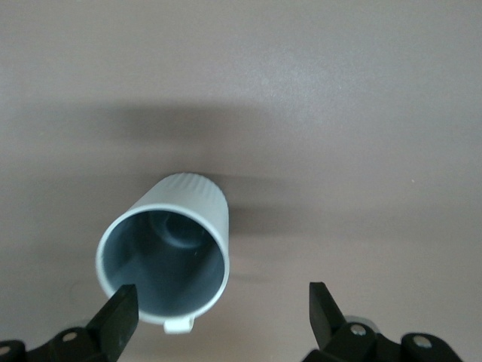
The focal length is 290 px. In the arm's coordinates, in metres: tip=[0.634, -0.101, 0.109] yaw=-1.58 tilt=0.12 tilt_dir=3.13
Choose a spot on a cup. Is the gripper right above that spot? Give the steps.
Cup: pixel (164, 246)
Going straight down, the gripper lands at: (225, 269)
Error right in the picture ≈ -0.059 m
Error up in the picture ≈ -0.021 m, after correcting for the viewing angle (in raw pixels, the point is above the landing spot)
Picture right, in the arm's axes = (cos(yaw), sin(yaw)) = (cos(-1.58), sin(-1.58)) = (-0.009, -1.000)
Picture up, in the arm's axes = (-sin(yaw), cos(yaw)) = (1.000, -0.009)
Move = error right * picture right + error up * picture up = -0.059 * (-0.009, -1.000) + (-0.021) * (1.000, -0.009) = (-0.020, 0.059) m
Goal = tip + move = (0.634, -0.101) + (-0.020, 0.059) = (0.614, -0.042) m
Distance to move = sqrt((-0.020)^2 + 0.059^2) = 0.062 m
Lined up (within 0.02 m)? 0.062 >= 0.02, so no
